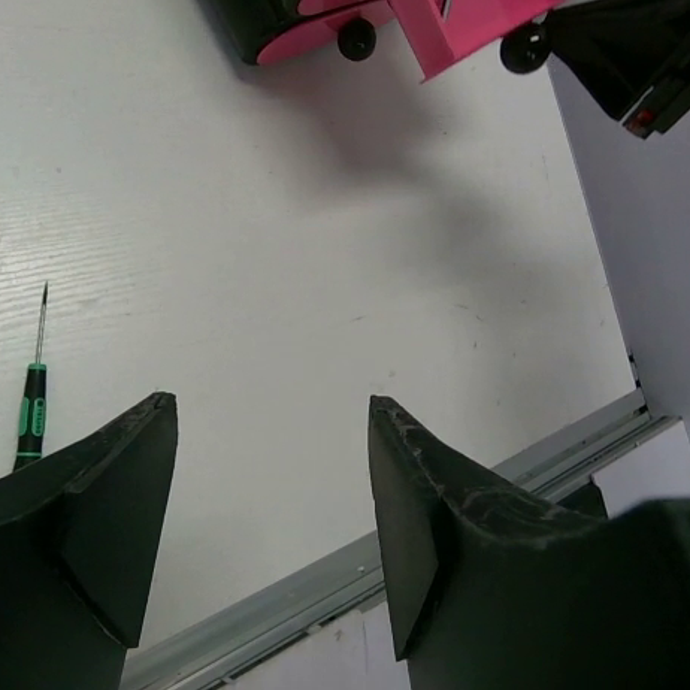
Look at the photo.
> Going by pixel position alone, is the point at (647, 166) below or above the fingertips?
above
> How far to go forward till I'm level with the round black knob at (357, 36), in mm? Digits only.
353
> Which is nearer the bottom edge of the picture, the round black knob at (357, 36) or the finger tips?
the finger tips
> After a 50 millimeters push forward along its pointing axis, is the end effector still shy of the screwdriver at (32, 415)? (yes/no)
yes
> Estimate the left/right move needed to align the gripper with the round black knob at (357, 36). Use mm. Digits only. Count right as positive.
+50
